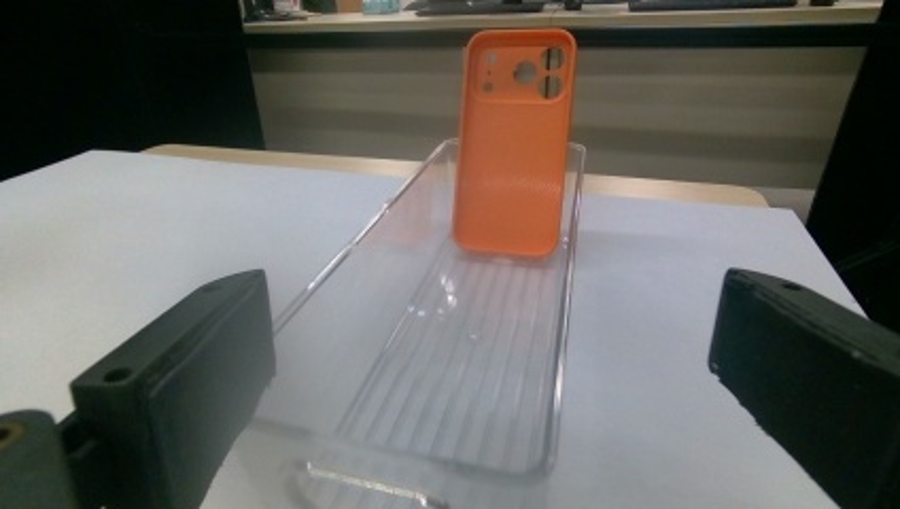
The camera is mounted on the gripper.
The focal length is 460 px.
The estimated width of the orange phone case seen at (521,60) is 7.4 cm.
Looking through the camera, the orange phone case seen at (521,60) is about 31.7 cm away.
A ruler laid along the orange phone case seen at (521,60) would read about 15.3 cm.
